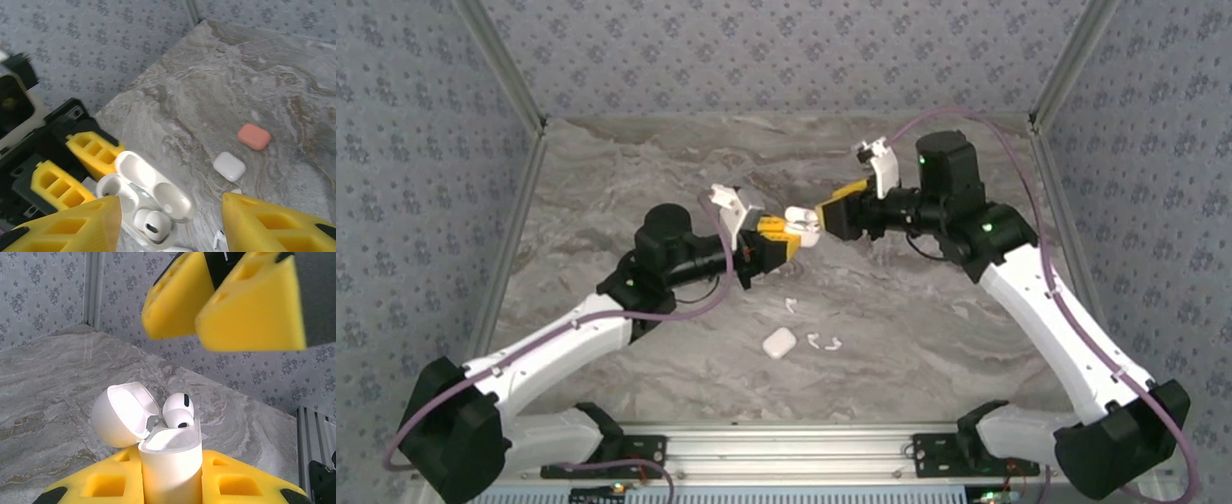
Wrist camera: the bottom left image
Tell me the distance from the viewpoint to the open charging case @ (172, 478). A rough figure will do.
0.07 meters.
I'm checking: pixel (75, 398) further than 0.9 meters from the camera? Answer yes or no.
No.
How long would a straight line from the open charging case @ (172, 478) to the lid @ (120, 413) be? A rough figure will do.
0.03 meters.
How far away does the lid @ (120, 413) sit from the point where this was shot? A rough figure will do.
0.08 meters.
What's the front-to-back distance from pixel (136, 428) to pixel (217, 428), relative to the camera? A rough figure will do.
0.44 meters.
